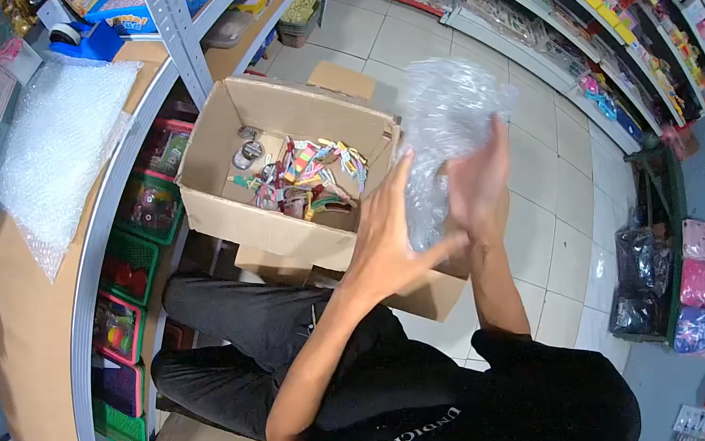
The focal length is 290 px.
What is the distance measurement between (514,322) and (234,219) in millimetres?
456

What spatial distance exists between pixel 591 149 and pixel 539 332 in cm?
125.5

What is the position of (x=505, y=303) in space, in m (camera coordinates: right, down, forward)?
(0.198, 0.105, 0.324)

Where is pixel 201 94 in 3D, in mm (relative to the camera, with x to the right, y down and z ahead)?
(-275, -233, 441)

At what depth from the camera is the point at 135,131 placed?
0.30 m

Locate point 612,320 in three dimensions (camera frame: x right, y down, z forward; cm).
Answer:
(170.2, 62.0, 122.8)

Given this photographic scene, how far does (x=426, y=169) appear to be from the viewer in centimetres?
32.5

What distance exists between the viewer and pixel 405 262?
0.958 feet

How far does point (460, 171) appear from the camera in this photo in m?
0.32

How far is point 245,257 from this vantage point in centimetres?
59.5

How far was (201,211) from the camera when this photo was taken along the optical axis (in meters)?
0.45

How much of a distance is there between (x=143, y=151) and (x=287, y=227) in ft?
1.38

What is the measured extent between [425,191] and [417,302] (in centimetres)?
32.1

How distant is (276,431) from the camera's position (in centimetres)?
28.5

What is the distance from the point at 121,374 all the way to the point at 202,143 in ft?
1.78

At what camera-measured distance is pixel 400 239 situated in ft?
0.94

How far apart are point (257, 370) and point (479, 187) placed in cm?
50.2

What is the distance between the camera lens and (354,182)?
0.65m
